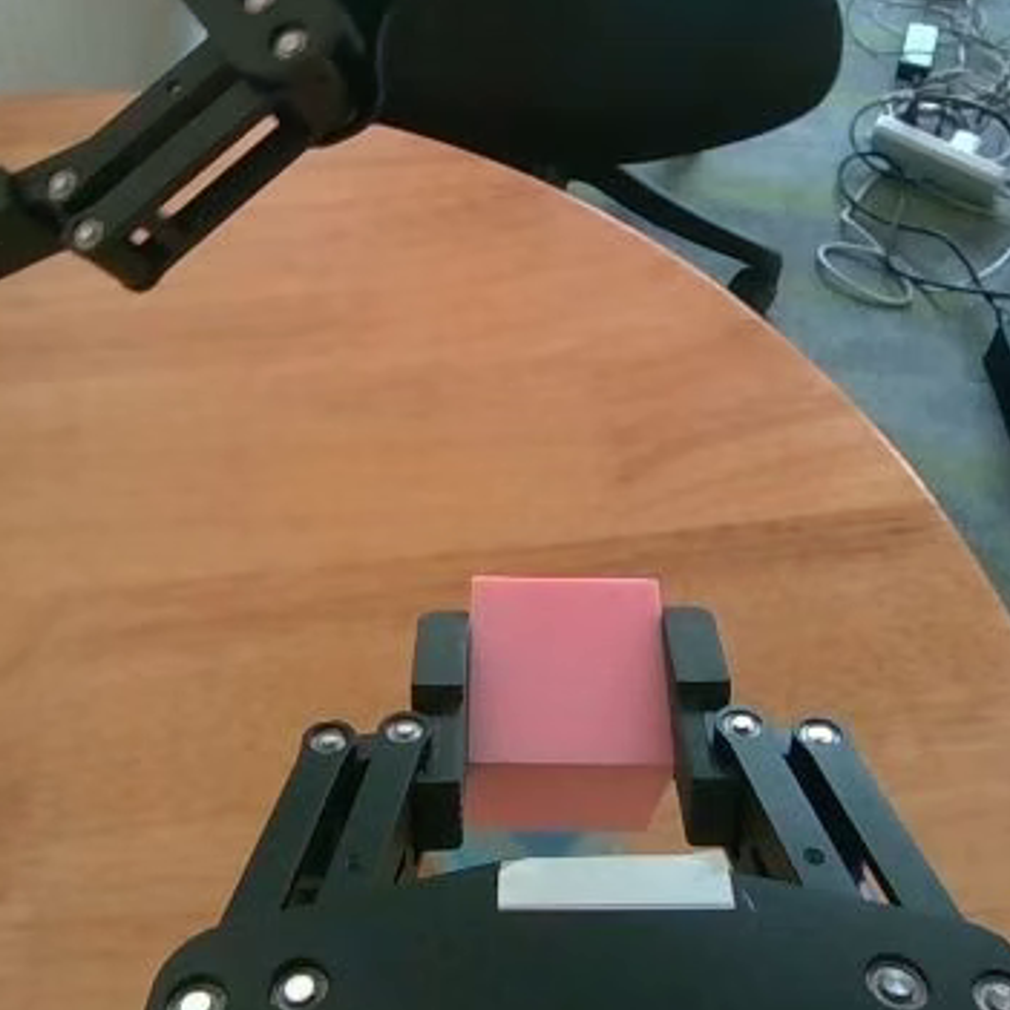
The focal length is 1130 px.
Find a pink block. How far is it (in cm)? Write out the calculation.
Location: (571, 694)
Edges: (569, 579), (569, 827)
Span in the image = 827 - 579 = 248 px
True span ≈ 3.8 cm
Distance = focal length * true span / span in the image = 1130 * 3.8 / 248 = 17.3 cm
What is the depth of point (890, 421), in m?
1.292
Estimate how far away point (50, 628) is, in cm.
28.3
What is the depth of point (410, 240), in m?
0.384
